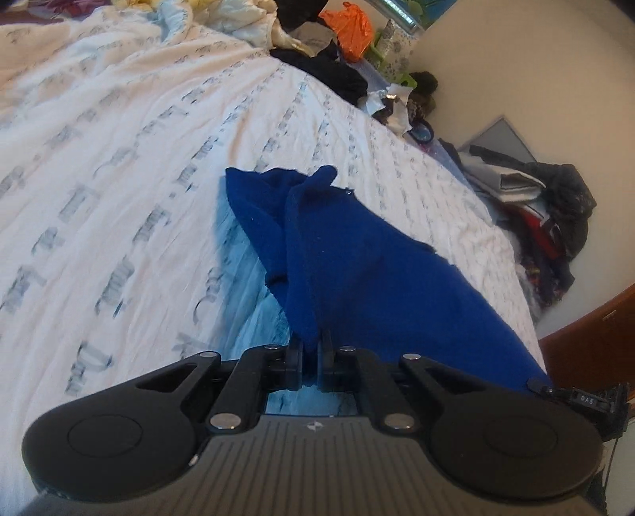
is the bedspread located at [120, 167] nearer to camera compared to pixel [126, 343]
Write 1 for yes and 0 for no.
0
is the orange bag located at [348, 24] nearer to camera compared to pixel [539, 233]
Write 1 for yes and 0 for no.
1
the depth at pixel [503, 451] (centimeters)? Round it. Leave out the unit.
4
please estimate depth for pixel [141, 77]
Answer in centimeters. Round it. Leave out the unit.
26
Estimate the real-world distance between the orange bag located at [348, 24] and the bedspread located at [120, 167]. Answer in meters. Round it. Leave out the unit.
1.47
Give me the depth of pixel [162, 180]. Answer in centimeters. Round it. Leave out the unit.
23
